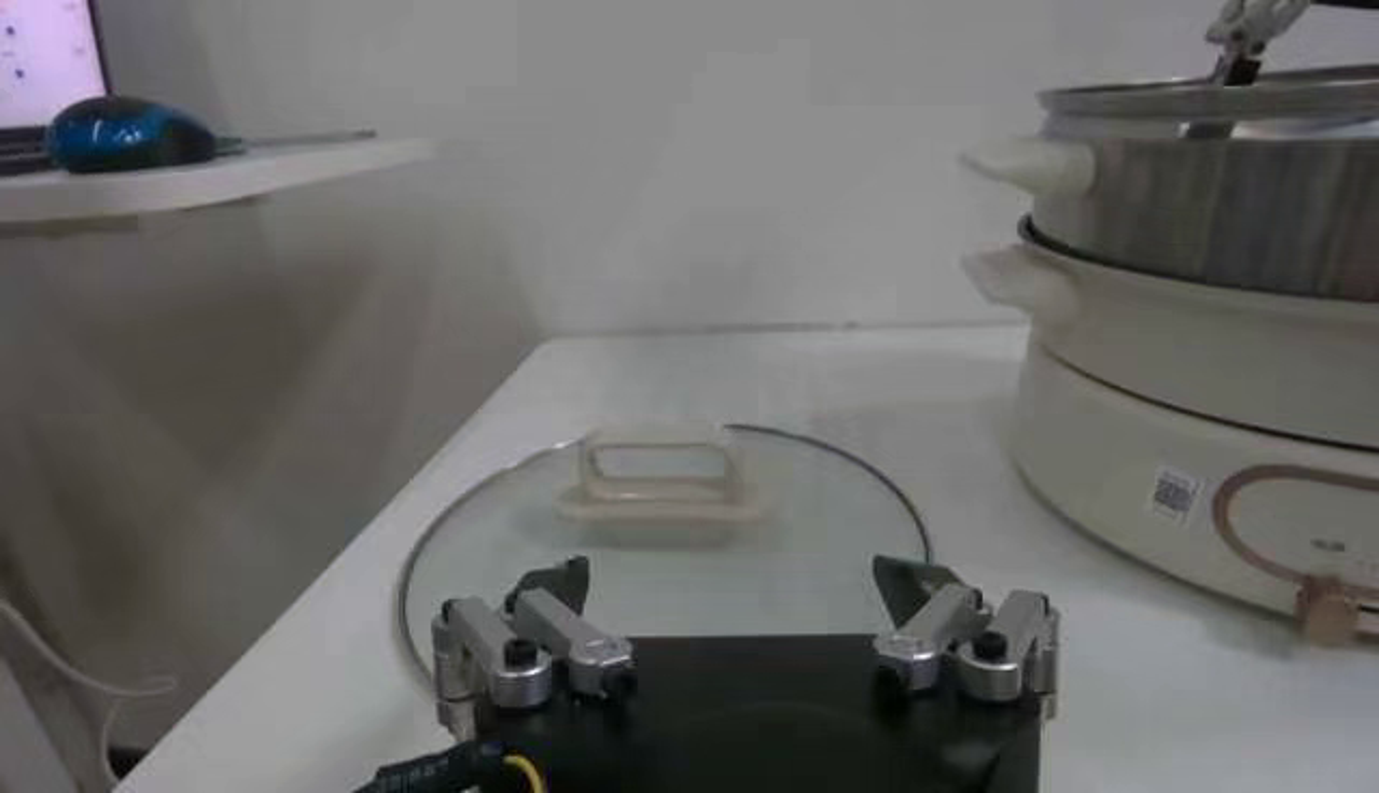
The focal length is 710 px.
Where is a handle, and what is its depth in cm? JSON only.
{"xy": [1046, 167], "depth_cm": 33.0}
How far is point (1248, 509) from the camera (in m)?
0.292
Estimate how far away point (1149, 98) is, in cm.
28.5
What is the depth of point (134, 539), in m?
0.880
